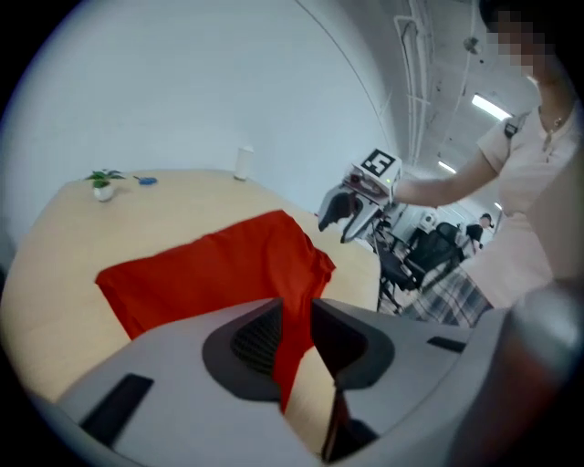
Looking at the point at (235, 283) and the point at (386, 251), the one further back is the point at (386, 251).
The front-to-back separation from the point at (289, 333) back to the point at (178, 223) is 0.10m.
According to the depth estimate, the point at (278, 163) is 1.08m from the camera.
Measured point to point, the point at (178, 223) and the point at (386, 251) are 1.91m apart.
